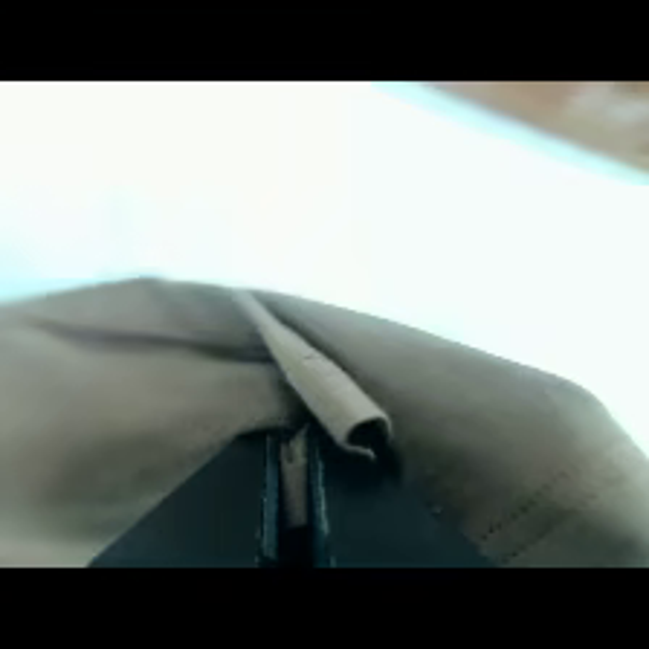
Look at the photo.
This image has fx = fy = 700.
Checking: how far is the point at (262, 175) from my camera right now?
The camera is separated from the point at (262, 175) by 58.6cm.
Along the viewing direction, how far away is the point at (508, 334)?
In this image, the depth of the point at (508, 334) is roughly 70.4cm.
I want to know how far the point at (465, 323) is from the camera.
The point at (465, 323) sits 67.5cm from the camera.
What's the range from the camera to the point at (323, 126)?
The distance from the camera to the point at (323, 126) comes out to 63.3cm.
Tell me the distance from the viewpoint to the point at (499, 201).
The photo places the point at (499, 201) at a depth of 74.8cm.
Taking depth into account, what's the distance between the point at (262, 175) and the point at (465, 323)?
Between the point at (262, 175) and the point at (465, 323), the distance is 24.4cm.
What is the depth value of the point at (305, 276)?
The point at (305, 276) has a depth from the camera of 59.1cm.
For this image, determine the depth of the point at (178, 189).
The point at (178, 189) has a depth from the camera of 53.9cm.
